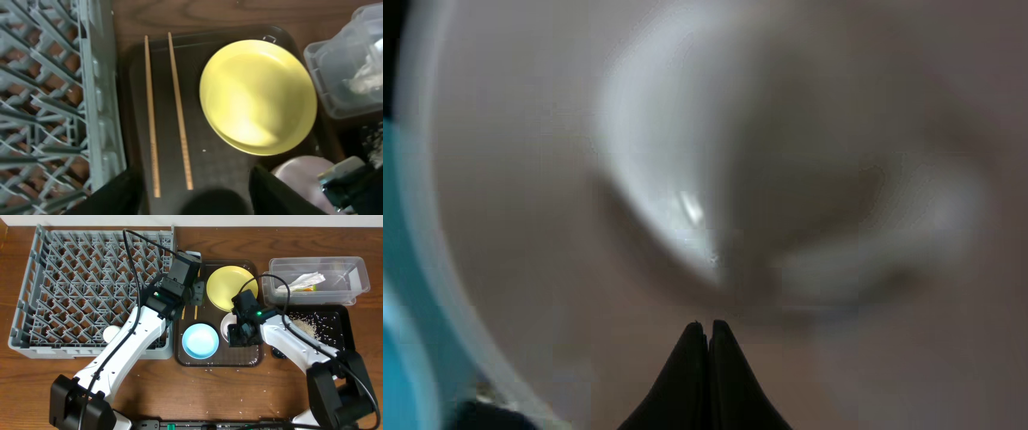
> How big is the gap between the gripper tips and the yellow plate at (257, 95)? No need to be exact.
25 centimetres
